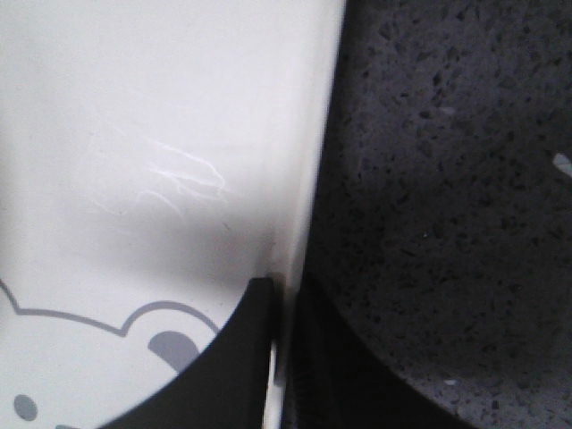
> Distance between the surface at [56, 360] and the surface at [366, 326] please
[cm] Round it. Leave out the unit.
10
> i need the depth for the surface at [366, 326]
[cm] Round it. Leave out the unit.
13
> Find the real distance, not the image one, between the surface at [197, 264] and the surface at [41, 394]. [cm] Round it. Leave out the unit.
8
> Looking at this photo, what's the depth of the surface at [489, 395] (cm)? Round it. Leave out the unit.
13
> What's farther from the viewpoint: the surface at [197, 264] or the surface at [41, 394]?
surface at [41, 394]
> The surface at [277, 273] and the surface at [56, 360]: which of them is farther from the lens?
surface at [56, 360]
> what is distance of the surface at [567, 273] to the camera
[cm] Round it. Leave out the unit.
11
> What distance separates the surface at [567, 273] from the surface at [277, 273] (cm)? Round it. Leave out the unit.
8
